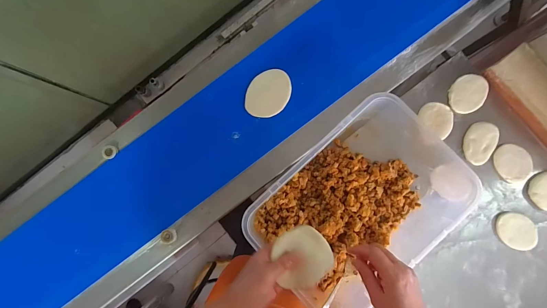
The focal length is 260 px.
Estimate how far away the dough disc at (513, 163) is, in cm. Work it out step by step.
Edge pixels: (513, 144), (513, 184)
Real span ≈ 8.9 cm
Span in the image = 184 - 144 = 40 px
Depth = focal length × real span / span in the image = 260 × 8.9 / 40 = 57.9 cm
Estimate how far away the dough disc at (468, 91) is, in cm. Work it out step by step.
Edge pixels: (447, 93), (488, 93)
Real span ≈ 9.3 cm
Span in the image = 488 - 447 = 41 px
Depth = focal length × real span / span in the image = 260 × 9.3 / 41 = 59.0 cm
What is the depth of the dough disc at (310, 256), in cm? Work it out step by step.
Edge pixels: (270, 257), (334, 257)
Real span ≈ 9.9 cm
Span in the image = 334 - 270 = 64 px
Depth = focal length × real span / span in the image = 260 × 9.9 / 64 = 40.2 cm
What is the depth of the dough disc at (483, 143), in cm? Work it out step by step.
Edge pixels: (480, 121), (480, 165)
Real span ≈ 10.0 cm
Span in the image = 165 - 121 = 44 px
Depth = focal length × real span / span in the image = 260 × 10.0 / 44 = 59.1 cm
